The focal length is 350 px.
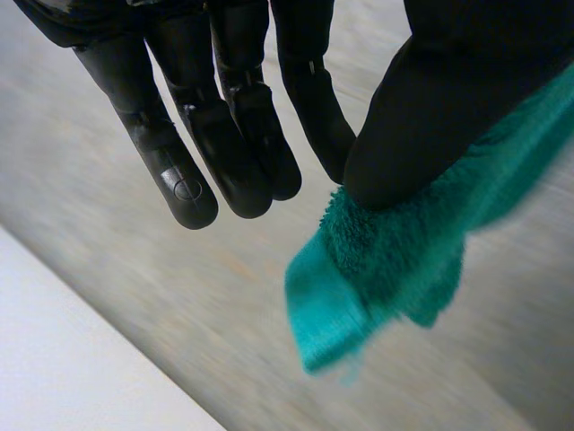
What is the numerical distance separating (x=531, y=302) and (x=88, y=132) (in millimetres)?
841

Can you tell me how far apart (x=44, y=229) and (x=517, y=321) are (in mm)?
864

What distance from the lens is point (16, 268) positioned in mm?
673

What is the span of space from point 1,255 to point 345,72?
0.741 meters

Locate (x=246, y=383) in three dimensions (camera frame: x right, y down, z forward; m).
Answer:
(-0.066, 0.263, 0.558)

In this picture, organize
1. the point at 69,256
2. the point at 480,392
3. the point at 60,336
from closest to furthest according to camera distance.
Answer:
the point at 480,392 < the point at 60,336 < the point at 69,256

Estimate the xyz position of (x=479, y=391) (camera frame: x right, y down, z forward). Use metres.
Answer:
(0.255, 0.231, 0.465)

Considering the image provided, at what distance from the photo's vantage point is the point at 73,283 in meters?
0.685

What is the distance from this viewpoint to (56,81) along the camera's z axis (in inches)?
30.84

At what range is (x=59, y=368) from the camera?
0.544 m

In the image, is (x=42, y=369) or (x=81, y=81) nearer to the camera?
(x=42, y=369)

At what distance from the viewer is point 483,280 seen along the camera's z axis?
0.482 meters

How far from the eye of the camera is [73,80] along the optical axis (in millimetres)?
768

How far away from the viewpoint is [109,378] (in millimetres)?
558

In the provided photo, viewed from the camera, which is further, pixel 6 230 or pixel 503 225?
pixel 6 230

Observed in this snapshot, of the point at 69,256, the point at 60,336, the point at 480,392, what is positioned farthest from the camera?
the point at 69,256

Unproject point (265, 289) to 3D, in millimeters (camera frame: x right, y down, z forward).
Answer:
(-37, 115, 572)

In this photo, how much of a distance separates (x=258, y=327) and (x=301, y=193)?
22.7 cm

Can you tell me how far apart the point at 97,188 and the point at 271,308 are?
1.427ft

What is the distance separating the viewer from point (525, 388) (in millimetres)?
450

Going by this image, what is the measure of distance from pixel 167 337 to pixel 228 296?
13.6 centimetres

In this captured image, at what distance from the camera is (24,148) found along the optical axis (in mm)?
781

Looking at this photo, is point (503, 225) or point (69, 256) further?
point (69, 256)
